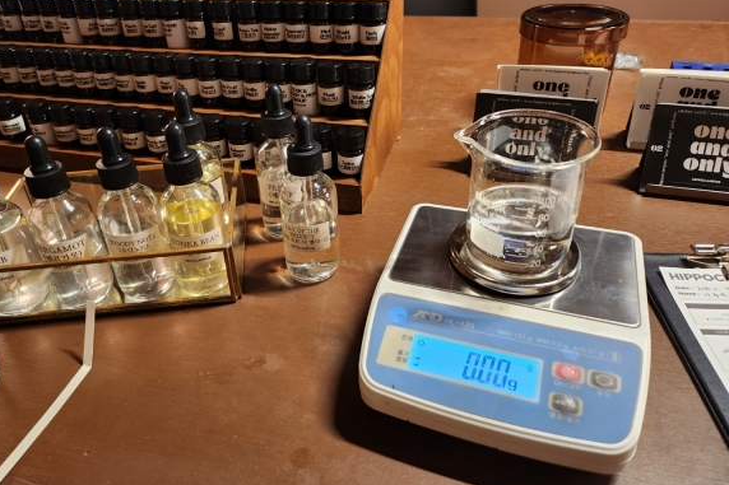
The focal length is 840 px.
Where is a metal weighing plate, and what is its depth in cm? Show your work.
Pixel: (580, 298)
Edges: (402, 250), (639, 290)
Size in pixels = √((639 − 402)² + (290 − 250)²) = 240 px
True size ≈ 12.1 cm
Depth = focal length × true size / size in pixels = 840 × 12.1 / 240 = 42.4 cm
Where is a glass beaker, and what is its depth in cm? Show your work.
Pixel: (524, 196)
Edges: (510, 292), (537, 110)
Size in pixels = √((537 − 510)² + (292 − 110)²) = 184 px
True size ≈ 9.6 cm
Depth = focal length × true size / size in pixels = 840 × 9.6 / 184 = 43.8 cm
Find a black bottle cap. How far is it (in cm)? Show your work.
Pixel: (115, 162)
Edges: (103, 127), (122, 189)
Size in pixels = √((122 − 103)² + (189 − 127)²) = 65 px
True size ≈ 3.2 cm
Depth = focal length × true size / size in pixels = 840 × 3.2 / 65 = 41.4 cm
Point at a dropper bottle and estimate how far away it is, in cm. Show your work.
Pixel: (130, 223)
Edges: (105, 126), (151, 299)
Size in pixels = √((151 − 105)² + (299 − 126)²) = 179 px
True size ≈ 9.6 cm
Depth = focal length × true size / size in pixels = 840 × 9.6 / 179 = 45.1 cm
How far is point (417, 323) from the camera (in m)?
0.394
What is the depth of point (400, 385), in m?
0.371
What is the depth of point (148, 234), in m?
0.434
